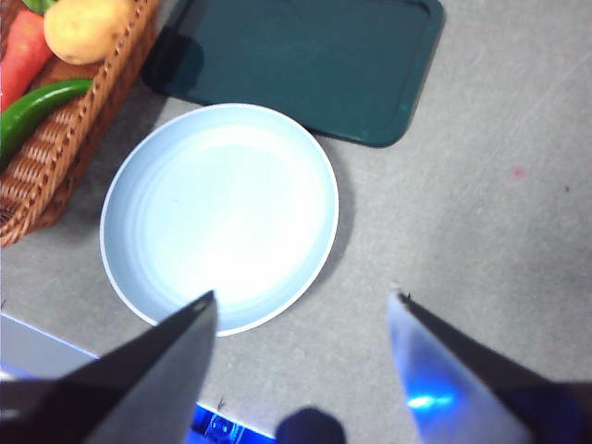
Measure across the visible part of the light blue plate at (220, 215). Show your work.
True span: about 18.9 cm
Edges: (106, 197), (334, 237)
Span in pixels = sqrt((334 - 106)^2 + (237 - 197)^2) = 231 px
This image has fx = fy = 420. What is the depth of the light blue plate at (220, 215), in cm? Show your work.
Depth = focal length * true span / span in pixels = 420 * 18.9 / 231 = 34.4 cm
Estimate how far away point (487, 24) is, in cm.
37.9
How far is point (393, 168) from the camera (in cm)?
34.9
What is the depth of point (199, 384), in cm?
11.1
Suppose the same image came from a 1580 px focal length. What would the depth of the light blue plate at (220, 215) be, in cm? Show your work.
Depth = focal length * true span / span in pixels = 1580 * 18.9 / 231 = 129.3 cm
